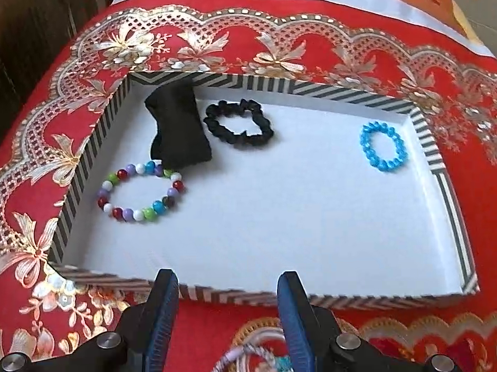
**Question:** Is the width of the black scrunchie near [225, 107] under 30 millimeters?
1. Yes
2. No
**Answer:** 2

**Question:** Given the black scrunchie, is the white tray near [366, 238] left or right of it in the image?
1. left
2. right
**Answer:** 2

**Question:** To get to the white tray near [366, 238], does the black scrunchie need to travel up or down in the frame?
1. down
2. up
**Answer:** 1

